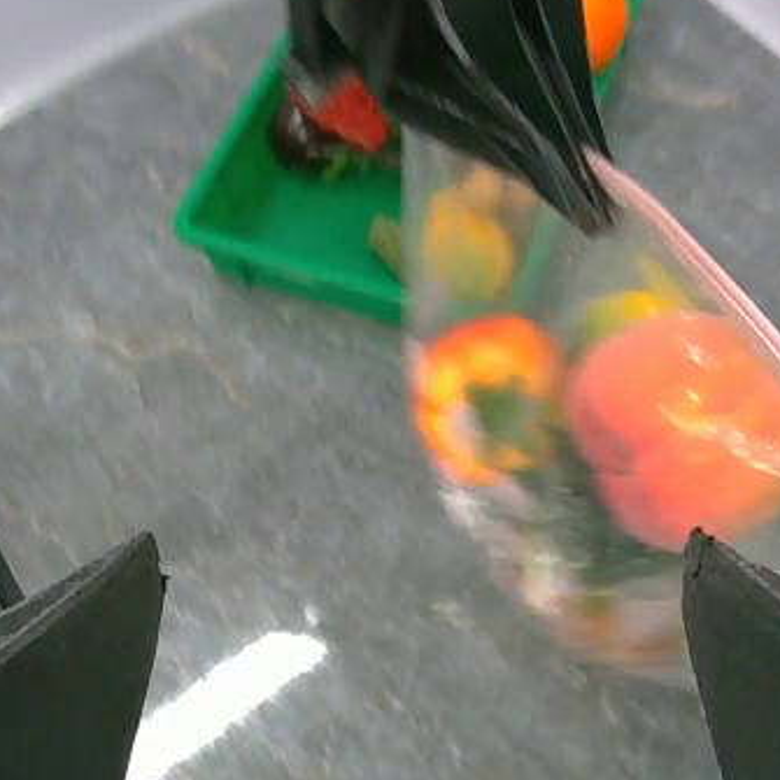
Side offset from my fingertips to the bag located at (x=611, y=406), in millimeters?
right by 62
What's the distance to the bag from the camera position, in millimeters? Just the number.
304
